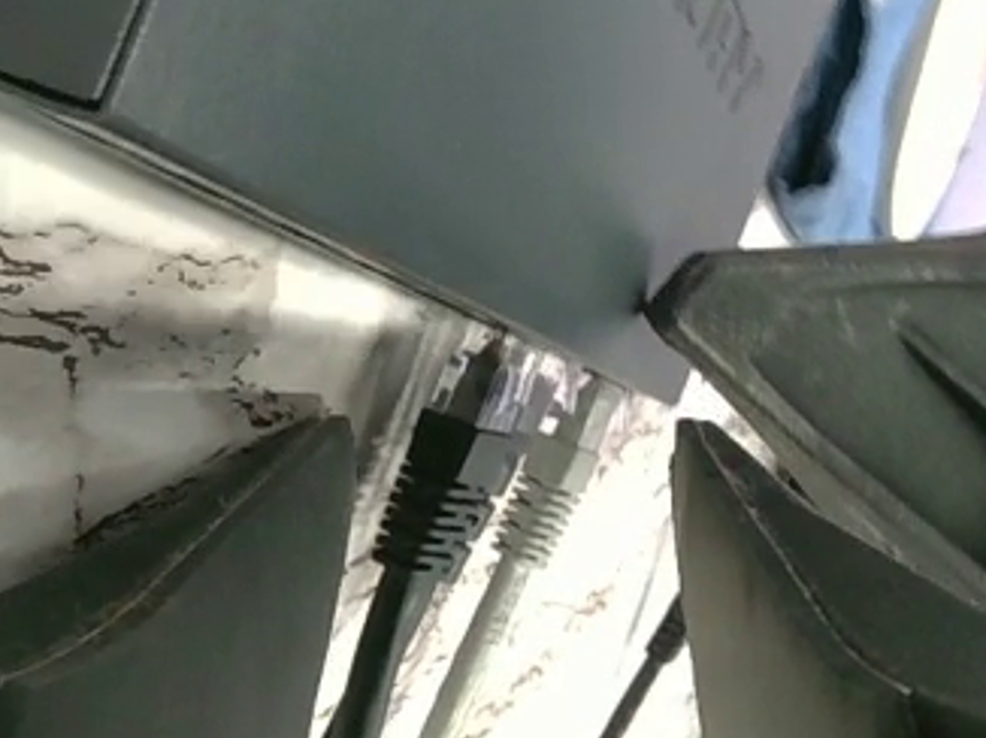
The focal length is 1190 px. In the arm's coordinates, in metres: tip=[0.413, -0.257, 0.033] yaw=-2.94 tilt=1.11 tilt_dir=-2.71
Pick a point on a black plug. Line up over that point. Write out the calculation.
Black plug: pixel (434, 479)
Going straight down, the gripper lands at: (355, 402)
Gap right in the picture ≈ -0.001 m
Gap up in the picture ≈ -0.007 m
Picture right, in the arm's axes = (cos(yaw), sin(yaw)) = (cos(-2.94), sin(-2.94)) = (-0.980, -0.200)
Picture up, in the arm's axes = (-sin(yaw), cos(yaw)) = (0.200, -0.980)
Move = gap right × picture right + gap up × picture up = -0.001 × (-0.980, -0.200) + (-0.007) × (0.200, -0.980) = (0.000, 0.007) m
Goal = tip + move = (0.413, -0.257) + (0.000, 0.007) = (0.413, -0.250) m
Length of the move = √(0.000² + 0.007²) = 0.007 m
Already lined up (within 0.02 m)? 0.007 < 0.02, so yes
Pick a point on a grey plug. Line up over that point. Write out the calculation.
Grey plug: pixel (536, 509)
Going straight down, the gripper lands at: (355, 402)
Gap right in the picture ≈ 0.025 m
Gap up in the picture ≈ -0.039 m
Picture right, in the arm's axes = (cos(yaw), sin(yaw)) = (cos(-2.94), sin(-2.94)) = (-0.980, -0.200)
Picture up, in the arm's axes = (-sin(yaw), cos(yaw)) = (0.200, -0.980)
Move = gap right × picture right + gap up × picture up = 0.025 × (-0.980, -0.200) + (-0.039) × (0.200, -0.980) = (-0.032, 0.033) m
Goal = tip + move = (0.413, -0.257) + (-0.032, 0.033) = (0.381, -0.224) m
Length of the move = √((-0.032)² + 0.033²) = 0.046 m
Already lined up (within 0.02 m)? 0.046 ≥ 0.02, so no
